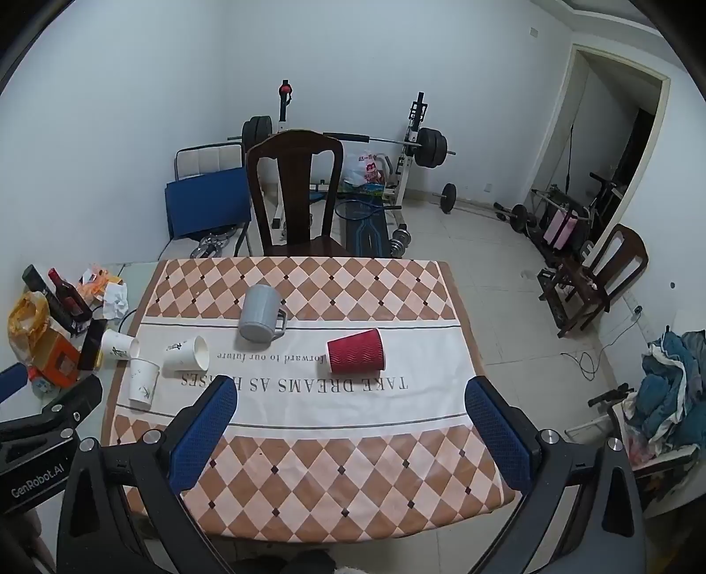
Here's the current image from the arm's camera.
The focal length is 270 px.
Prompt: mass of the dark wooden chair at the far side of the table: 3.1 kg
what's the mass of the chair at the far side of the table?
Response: 3.1 kg

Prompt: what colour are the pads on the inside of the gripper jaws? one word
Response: Blue

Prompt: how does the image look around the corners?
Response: The corners are dark and the view is curved, like a wide-angle lens.

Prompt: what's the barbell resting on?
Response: The barbell is resting on a rack against the back wall.

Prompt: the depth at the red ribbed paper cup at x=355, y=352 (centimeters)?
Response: around 51.2 cm

